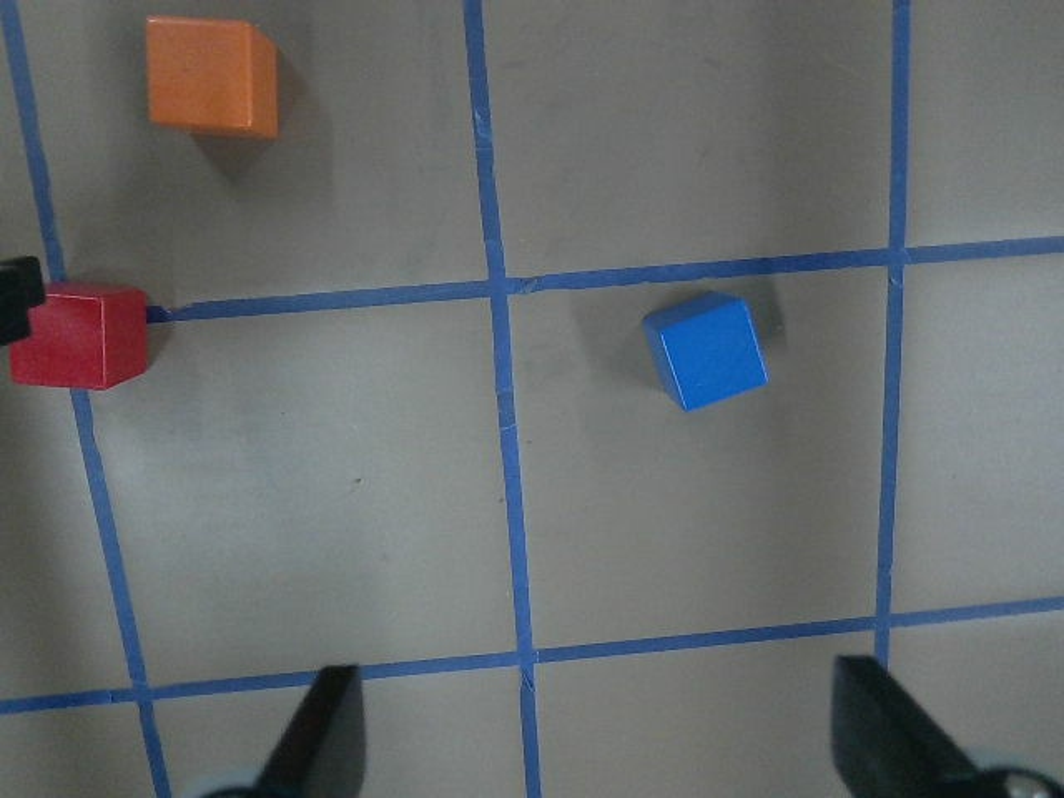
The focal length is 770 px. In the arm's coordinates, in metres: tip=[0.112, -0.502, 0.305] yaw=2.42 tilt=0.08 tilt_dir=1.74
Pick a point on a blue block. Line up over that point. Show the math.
Blue block: at (704, 339)
Going straight down, the gripper lands at: (526, 417)
Offset right in the picture: about 0.094 m
Offset up in the picture: about 0.048 m
Picture right, in the arm's axes = (cos(yaw), sin(yaw)) = (cos(2.42), sin(2.42)) = (-0.751, 0.661)
Picture up, in the arm's axes = (-sin(yaw), cos(yaw)) = (-0.661, -0.751)
Move = offset right * picture right + offset up * picture up = 0.094 * (-0.751, 0.661) + 0.048 * (-0.661, -0.751) = (-0.102, 0.026) m
Target = tip + move = (0.112, -0.502) + (-0.102, 0.026) = (0.010, -0.476) m
Length of the move = sqrt((-0.102)^2 + 0.026^2) = 0.105 m
Lined up before moving (within 0.02 m)? 0.105 >= 0.02, so no
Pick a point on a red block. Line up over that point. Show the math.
Red block: at (87, 341)
Going straight down, the gripper lands at: (526, 417)
Offset right in the picture: about -0.225 m
Offset up in the picture: about 0.058 m
Picture right, in the arm's axes = (cos(yaw), sin(yaw)) = (cos(2.42), sin(2.42)) = (-0.751, 0.661)
Picture up, in the arm's axes = (-sin(yaw), cos(yaw)) = (-0.661, -0.751)
Move = offset right * picture right + offset up * picture up = -0.225 * (-0.751, 0.661) + 0.058 * (-0.661, -0.751) = (0.131, -0.192) m
Target = tip + move = (0.112, -0.502) + (0.131, -0.192) = (0.243, -0.694) m
Length of the move = sqrt(0.131^2 + (-0.192)^2) = 0.232 m
Lined up before moving (within 0.02 m)? 0.232 >= 0.02, so no
